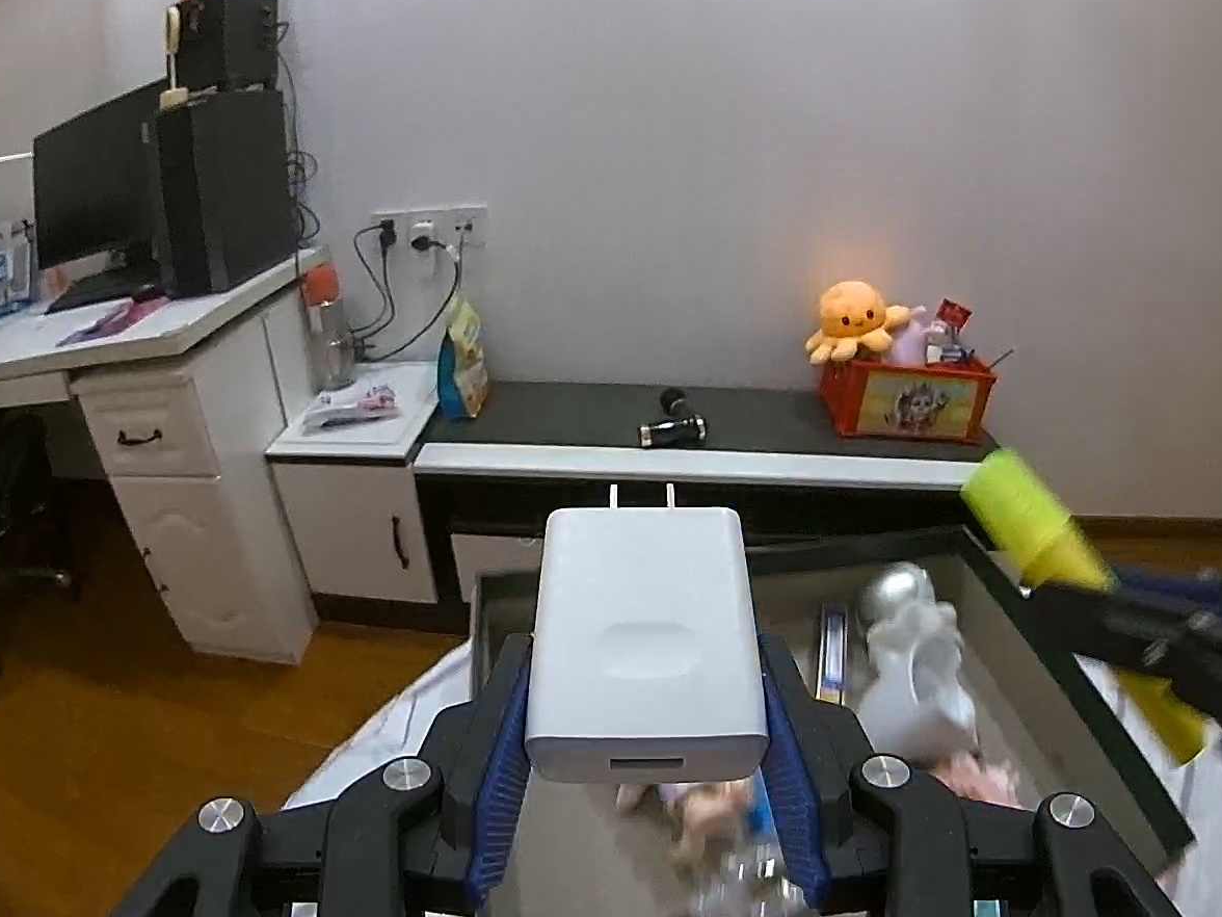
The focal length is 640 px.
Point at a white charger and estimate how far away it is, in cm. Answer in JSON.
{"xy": [644, 686], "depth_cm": 9.8}
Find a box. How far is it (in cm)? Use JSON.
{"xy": [870, 396], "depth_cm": 117.5}
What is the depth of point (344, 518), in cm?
112.5
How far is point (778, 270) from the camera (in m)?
1.258
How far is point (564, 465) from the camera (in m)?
1.085
